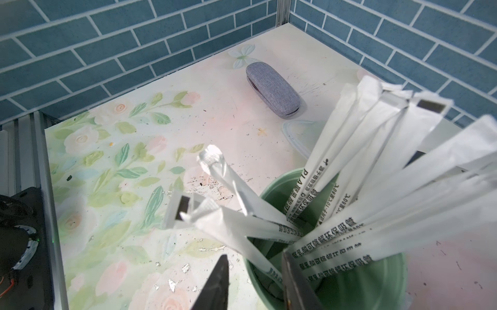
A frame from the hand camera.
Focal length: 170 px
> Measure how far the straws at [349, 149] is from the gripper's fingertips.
Roughly 9.1 cm.
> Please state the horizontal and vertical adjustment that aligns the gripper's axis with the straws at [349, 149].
6.6 cm right and 4.1 cm up.
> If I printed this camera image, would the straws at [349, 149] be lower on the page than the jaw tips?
No.
